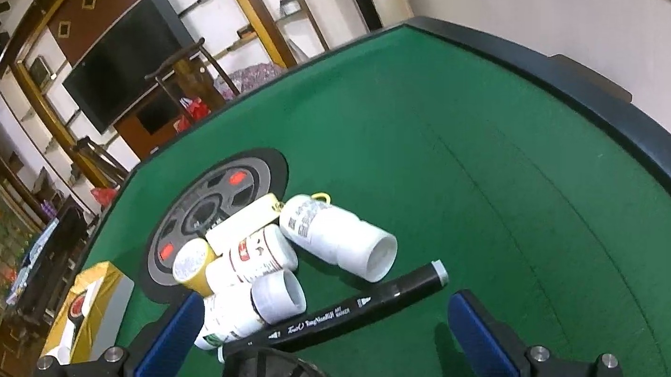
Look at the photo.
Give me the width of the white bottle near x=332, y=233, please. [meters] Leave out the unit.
0.032
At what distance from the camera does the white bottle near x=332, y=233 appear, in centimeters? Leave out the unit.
16.6
